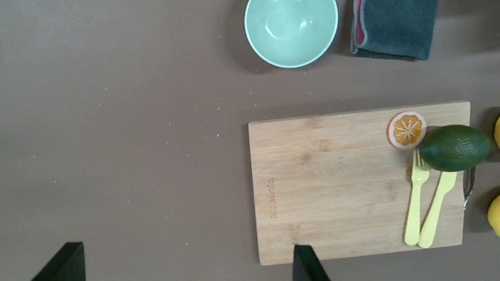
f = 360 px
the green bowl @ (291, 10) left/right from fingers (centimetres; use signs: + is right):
+11.8
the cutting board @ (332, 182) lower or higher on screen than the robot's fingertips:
higher
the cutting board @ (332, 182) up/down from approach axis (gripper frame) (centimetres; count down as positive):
+7.3
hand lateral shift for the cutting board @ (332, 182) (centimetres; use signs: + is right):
+19.3
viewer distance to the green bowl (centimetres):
48.3
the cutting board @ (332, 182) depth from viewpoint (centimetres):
54.0
